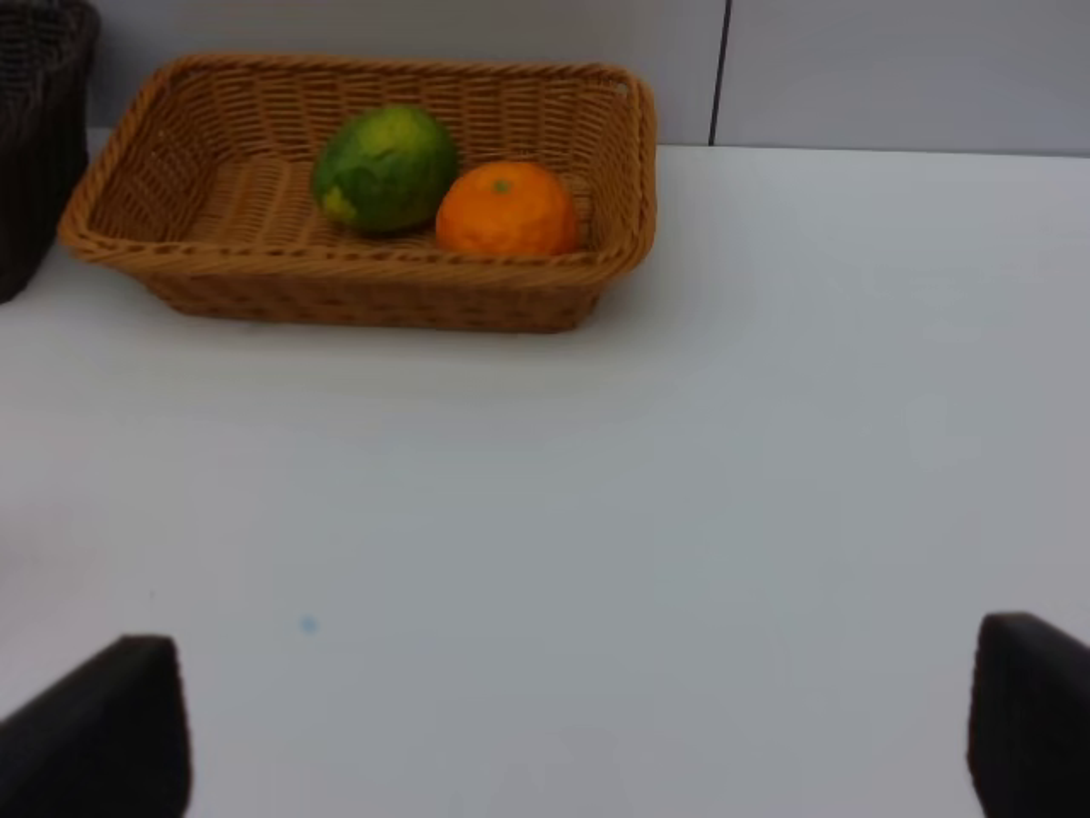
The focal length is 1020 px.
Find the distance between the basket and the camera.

52.2 centimeters

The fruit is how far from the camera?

55.4 centimeters

